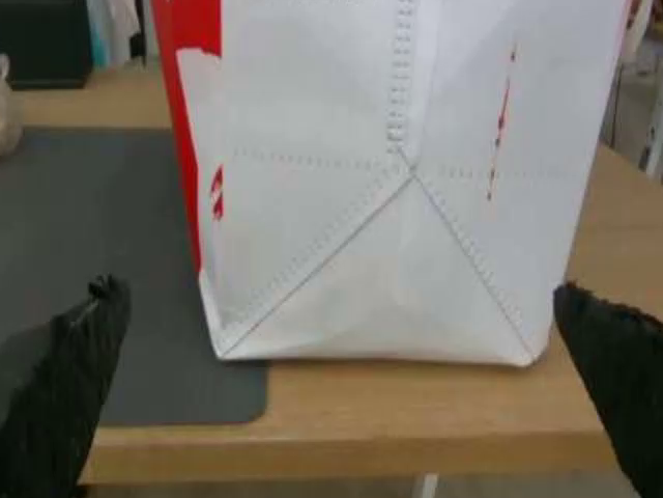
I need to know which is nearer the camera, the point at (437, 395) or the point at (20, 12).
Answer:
The point at (437, 395)
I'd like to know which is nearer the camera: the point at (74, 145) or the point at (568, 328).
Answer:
The point at (568, 328)
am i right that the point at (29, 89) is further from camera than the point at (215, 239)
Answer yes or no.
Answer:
Yes
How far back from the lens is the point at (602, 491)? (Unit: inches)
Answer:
54.9 inches
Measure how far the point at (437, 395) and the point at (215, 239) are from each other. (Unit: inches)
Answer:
5.9 inches
